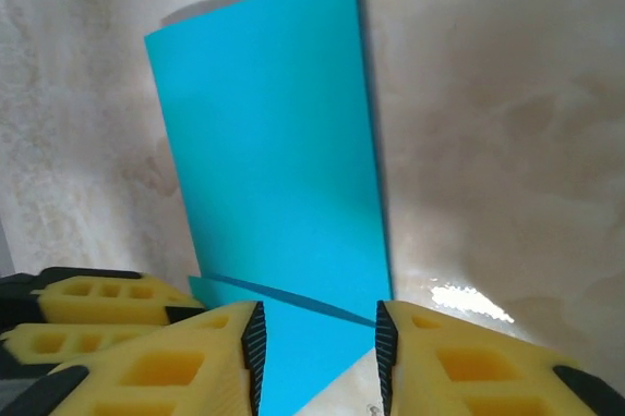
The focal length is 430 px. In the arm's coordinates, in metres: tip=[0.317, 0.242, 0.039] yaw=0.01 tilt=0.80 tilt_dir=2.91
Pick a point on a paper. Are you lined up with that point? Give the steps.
Paper: pixel (261, 78)
Where the gripper would land if it went straight down: (395, 274)
Offset right in the picture: about -0.050 m
Offset up in the picture: about 0.047 m
Picture right, in the arm's axes = (cos(yaw), sin(yaw)) = (cos(0.01), sin(0.01)) = (1.000, 0.010)
Picture up, in the arm's axes = (-sin(yaw), cos(yaw)) = (-0.010, 1.000)
Move = offset right * picture right + offset up * picture up = -0.050 * (1.000, 0.010) + 0.047 * (-0.010, 1.000) = (-0.050, 0.046) m
New position = tip + move = (0.317, 0.242) + (-0.050, 0.046) = (0.267, 0.288) m
Distance to move = sqrt((-0.050)^2 + 0.046^2) = 0.068 m
Lined up (within 0.02 m)? 0.068 >= 0.02, so no
